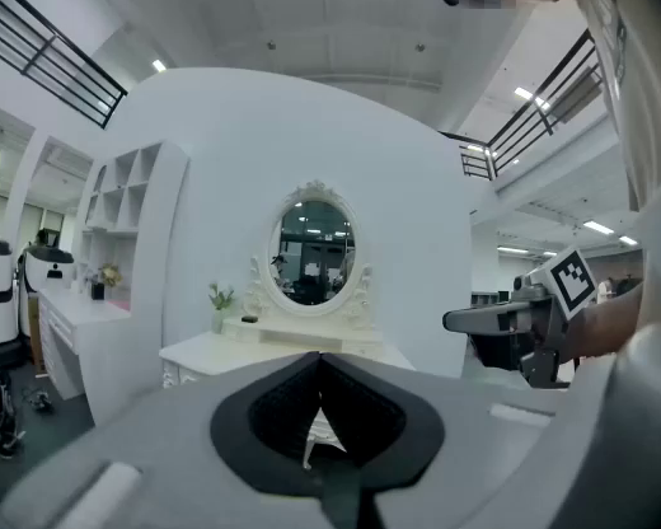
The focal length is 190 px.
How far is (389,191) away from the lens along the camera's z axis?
3.448 ft

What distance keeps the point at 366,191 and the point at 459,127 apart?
4.01m

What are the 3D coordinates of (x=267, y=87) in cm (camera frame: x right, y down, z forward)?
(-51.2, -147.9, 119.9)

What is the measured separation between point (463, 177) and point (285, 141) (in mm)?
1208

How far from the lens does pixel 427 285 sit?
3.284ft

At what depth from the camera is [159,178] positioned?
937mm

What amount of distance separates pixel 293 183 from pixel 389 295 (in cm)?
85.0

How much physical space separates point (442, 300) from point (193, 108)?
251.4 cm

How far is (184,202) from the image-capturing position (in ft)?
3.71

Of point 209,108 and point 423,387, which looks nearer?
point 423,387

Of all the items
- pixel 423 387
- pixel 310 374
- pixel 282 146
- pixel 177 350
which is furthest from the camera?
pixel 282 146

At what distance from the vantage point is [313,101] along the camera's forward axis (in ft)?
3.77

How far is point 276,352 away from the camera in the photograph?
0.78m

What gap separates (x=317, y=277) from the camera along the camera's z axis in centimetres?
104.0

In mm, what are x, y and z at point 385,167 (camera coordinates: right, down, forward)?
(338, -590, 1068)

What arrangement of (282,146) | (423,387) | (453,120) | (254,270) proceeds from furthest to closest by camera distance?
(453,120), (282,146), (254,270), (423,387)

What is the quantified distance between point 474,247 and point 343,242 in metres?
4.14

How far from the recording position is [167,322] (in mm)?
1062

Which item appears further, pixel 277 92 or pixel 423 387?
pixel 277 92

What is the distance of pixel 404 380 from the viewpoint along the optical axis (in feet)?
0.23

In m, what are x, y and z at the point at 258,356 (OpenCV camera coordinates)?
(-0.296, 0.385, 0.723)

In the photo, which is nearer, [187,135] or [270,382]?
[270,382]

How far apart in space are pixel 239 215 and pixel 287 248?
385 mm
